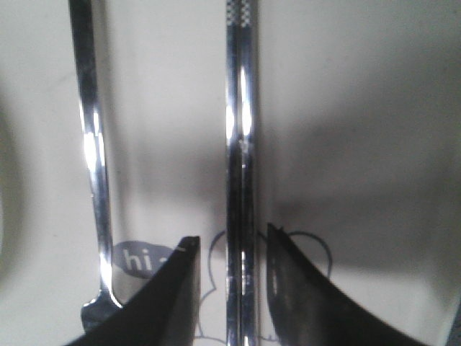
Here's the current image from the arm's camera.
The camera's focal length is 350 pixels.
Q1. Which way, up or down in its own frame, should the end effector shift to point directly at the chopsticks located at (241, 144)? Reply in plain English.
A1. For pointing at the chopsticks located at (241, 144), the required vertical shift in the end effector's frame is up.

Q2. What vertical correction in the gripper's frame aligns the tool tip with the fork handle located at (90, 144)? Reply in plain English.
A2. In the tool frame, the vertical correction needed to align with the fork handle located at (90, 144) is 1.3 inches up.

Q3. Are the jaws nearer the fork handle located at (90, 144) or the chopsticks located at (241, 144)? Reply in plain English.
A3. Checking the fork handle located at (90, 144) against the chopsticks located at (241, 144), the one nearer my gripper is the chopsticks.

